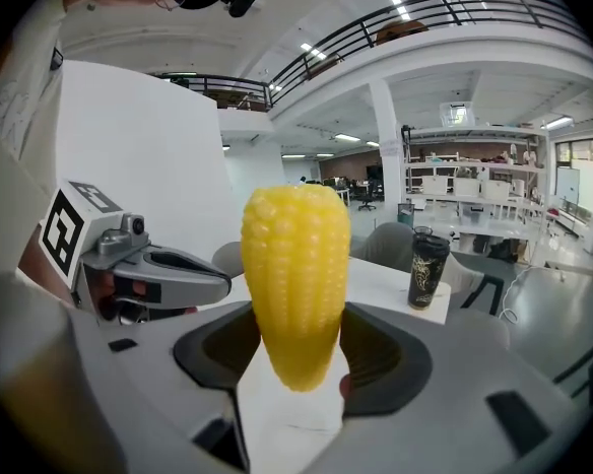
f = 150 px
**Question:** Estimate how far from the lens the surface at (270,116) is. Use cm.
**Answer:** 285.5

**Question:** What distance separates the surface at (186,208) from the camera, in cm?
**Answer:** 101.4

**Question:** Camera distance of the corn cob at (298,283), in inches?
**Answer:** 2.9

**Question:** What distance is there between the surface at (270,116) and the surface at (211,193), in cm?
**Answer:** 289.8

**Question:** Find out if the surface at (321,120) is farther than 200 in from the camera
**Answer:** no

